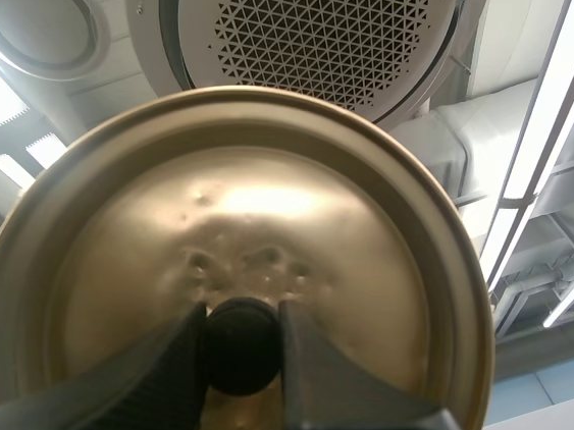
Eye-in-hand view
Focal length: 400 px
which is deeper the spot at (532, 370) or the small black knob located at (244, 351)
spot at (532, 370)

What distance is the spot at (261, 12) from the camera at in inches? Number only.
35

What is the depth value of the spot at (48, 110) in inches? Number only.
42

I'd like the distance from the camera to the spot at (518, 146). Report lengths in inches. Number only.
61

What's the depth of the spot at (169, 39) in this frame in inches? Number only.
35

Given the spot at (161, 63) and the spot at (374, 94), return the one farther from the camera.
spot at (374, 94)

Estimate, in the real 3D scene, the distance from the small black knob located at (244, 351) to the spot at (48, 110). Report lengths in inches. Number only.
47

